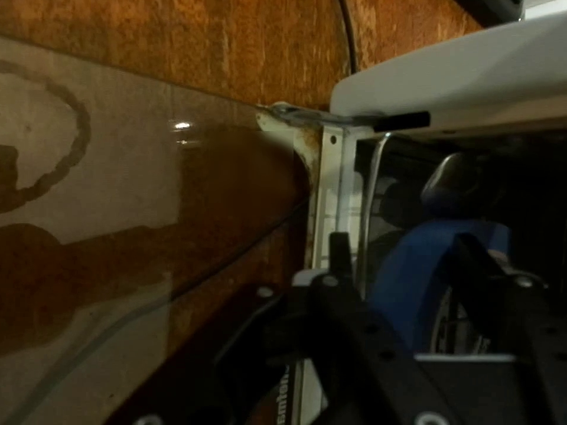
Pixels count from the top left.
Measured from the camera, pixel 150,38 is 19.6 cm away.
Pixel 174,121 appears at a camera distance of 20.4 cm.
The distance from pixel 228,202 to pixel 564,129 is 14.9 cm.
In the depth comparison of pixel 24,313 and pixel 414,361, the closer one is pixel 414,361.
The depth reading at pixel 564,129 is 14.5 cm.
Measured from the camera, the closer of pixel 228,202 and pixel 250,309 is pixel 250,309.
